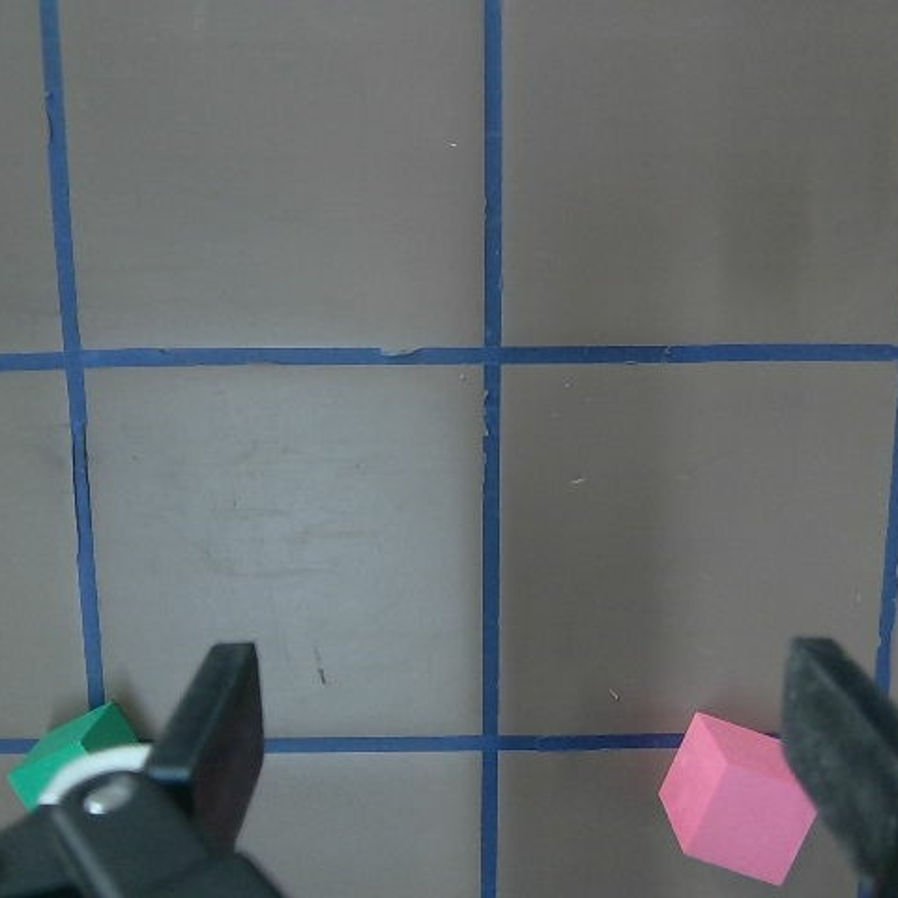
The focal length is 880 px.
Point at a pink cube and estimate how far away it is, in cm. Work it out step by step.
Location: (739, 812)
Opposite edges: (668, 771), (808, 827)
Span in pixels = sqrt((808 - 668)**2 + (827 - 771)**2) = 151 px
Physical span ~ 8.2 cm
Distance from the camera = focal length * physical span / span in pixels = 880 * 8.2 / 151 = 47.8 cm
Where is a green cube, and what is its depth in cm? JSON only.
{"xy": [103, 728], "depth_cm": 50.7}
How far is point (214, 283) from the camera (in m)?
0.49
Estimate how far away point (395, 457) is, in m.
0.51
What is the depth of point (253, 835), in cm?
54.3
